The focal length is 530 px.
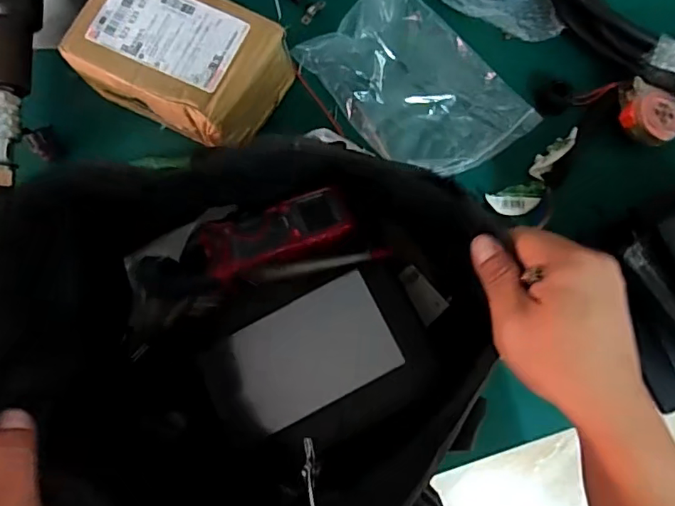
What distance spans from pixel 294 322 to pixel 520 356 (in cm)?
49.5

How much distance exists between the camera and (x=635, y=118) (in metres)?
0.515

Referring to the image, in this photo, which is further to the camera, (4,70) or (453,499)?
(453,499)

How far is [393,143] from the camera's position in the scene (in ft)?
1.806

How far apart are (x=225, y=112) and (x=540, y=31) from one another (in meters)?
0.356

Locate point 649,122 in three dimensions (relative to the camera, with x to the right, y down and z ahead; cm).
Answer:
(31.4, -13.2, 51.2)

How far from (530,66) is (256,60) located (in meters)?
0.305

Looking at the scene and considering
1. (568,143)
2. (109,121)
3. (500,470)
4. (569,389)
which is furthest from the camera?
(500,470)

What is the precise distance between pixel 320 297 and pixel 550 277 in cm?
51.2

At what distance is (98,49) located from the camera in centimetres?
47.6

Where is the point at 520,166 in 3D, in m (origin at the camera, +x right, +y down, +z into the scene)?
(0.193, -0.091, 0.544)

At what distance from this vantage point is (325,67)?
1.797 ft

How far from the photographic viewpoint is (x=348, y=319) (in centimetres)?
78.2

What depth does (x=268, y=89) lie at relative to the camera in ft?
1.721

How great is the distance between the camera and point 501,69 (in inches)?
22.56

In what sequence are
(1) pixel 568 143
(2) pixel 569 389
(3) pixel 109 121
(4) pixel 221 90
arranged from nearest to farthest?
(2) pixel 569 389 < (4) pixel 221 90 < (1) pixel 568 143 < (3) pixel 109 121

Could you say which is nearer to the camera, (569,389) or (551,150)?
(569,389)

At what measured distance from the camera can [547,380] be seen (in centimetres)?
28.5

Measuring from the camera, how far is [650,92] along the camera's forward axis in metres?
0.515

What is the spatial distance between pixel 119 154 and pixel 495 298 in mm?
480

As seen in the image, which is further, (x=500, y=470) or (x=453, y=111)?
(x=500, y=470)

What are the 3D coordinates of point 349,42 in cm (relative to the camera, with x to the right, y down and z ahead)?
(1.4, -21.9, 54.0)

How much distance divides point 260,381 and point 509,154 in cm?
44.5
